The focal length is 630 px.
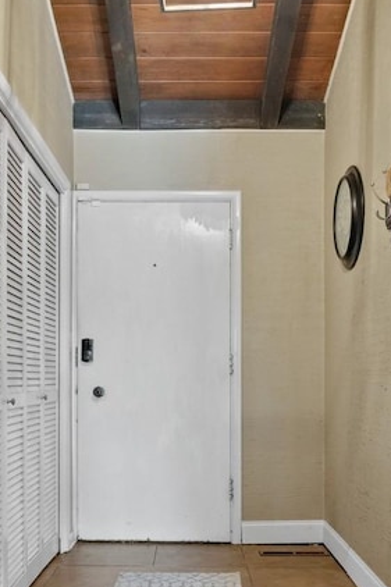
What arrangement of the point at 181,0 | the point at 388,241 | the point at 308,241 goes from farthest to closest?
1. the point at 308,241
2. the point at 181,0
3. the point at 388,241

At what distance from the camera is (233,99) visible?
3.83 m

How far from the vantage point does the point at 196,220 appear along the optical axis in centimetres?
377

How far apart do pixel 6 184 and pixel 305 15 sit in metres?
1.79

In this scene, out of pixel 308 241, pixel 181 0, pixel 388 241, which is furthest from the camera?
pixel 308 241

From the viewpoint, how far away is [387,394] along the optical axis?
99.6 inches

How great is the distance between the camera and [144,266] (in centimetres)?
373

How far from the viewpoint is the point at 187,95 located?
381 cm

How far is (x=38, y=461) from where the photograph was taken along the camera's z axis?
119 inches

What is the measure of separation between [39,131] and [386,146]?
1532 mm

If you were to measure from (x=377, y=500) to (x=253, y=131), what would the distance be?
2244mm

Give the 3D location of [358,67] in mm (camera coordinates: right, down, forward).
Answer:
(767, -1037, 3155)

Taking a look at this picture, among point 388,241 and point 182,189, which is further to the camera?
point 182,189

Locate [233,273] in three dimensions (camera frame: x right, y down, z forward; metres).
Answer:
(0.22, -0.10, 3.73)

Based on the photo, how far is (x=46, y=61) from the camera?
10.5 ft

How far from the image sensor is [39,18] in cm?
307

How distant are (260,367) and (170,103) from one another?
5.27 ft

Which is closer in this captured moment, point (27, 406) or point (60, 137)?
point (27, 406)

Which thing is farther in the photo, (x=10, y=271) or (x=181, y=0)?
(x=181, y=0)

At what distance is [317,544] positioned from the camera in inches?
137

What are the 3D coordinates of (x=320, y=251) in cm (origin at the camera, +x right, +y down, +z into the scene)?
(74, -23, 378)

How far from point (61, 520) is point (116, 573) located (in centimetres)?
56

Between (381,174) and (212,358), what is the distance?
144 cm
